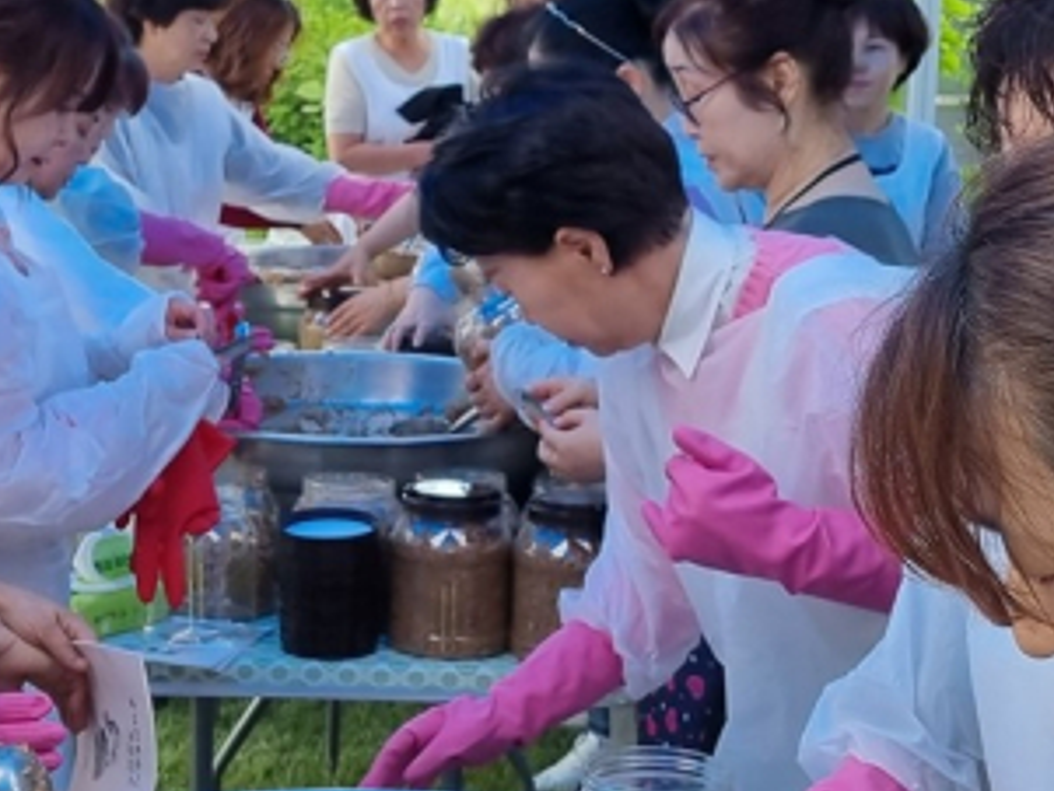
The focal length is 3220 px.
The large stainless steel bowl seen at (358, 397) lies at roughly 167.5in from the camera.
